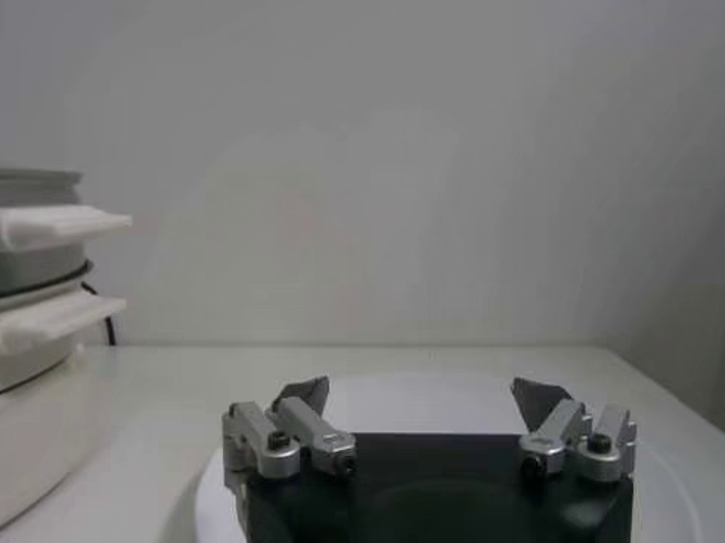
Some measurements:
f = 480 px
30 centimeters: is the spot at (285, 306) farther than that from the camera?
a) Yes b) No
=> a) Yes
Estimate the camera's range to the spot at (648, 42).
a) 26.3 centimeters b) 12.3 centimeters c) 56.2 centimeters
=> c) 56.2 centimeters
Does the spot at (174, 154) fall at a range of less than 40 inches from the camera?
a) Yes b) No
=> a) Yes
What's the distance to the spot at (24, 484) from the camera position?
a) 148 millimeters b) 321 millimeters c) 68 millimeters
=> b) 321 millimeters
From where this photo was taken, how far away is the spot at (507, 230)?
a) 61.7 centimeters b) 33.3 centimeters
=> a) 61.7 centimeters
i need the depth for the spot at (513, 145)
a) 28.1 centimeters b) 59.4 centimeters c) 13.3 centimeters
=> b) 59.4 centimeters
